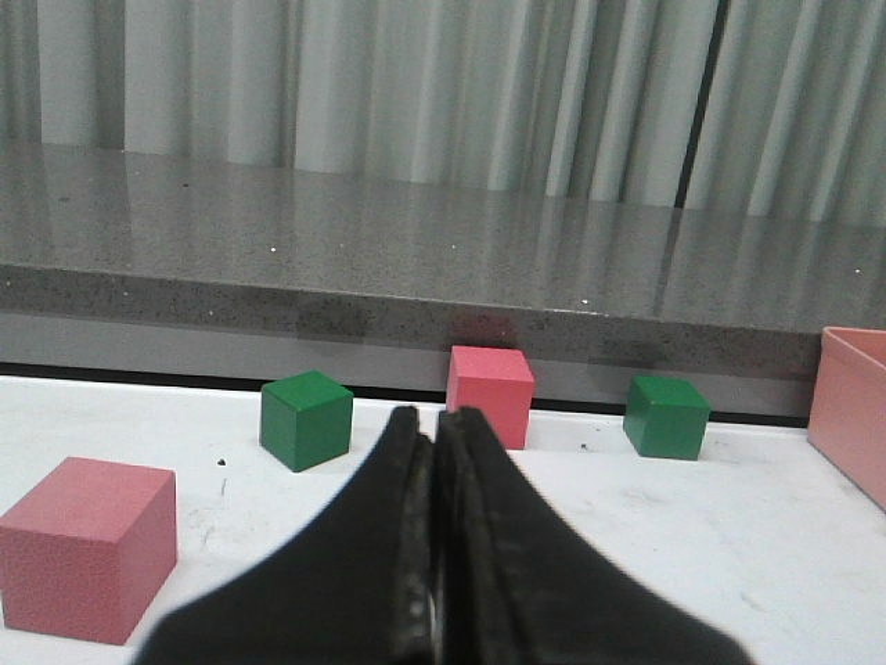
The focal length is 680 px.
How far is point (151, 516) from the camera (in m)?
0.342
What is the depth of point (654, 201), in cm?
118.0
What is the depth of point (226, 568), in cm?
38.1
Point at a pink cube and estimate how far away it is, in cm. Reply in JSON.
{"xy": [87, 541], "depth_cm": 30.9}
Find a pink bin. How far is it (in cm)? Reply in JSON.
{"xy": [847, 419], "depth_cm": 54.2}
